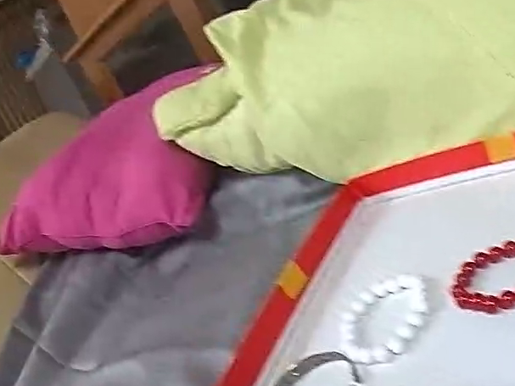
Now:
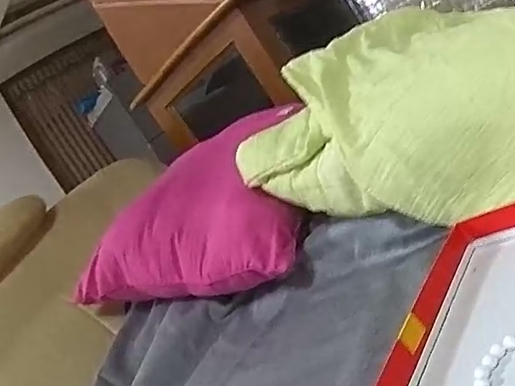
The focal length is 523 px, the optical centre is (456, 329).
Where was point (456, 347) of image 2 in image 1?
[332, 295]
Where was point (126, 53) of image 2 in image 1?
[66, 7]
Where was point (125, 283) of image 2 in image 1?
[41, 234]
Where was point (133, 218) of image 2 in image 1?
[53, 169]
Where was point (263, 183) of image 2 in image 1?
[177, 138]
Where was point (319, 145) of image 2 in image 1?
[231, 102]
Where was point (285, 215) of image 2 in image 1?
[196, 169]
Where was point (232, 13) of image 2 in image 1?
out of view
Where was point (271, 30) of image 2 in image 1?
out of view
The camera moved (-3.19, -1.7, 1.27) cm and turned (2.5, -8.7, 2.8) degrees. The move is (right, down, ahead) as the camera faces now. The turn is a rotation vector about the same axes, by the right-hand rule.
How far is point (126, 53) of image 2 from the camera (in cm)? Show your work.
Same point in image 1: (66, 7)
Lens distortion: too large to triangulate
Estimated depth ≈ 92.5 cm
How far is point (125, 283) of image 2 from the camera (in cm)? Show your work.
Same point in image 1: (41, 234)
Lens distortion: too large to triangulate
Estimated depth ≈ 64.8 cm
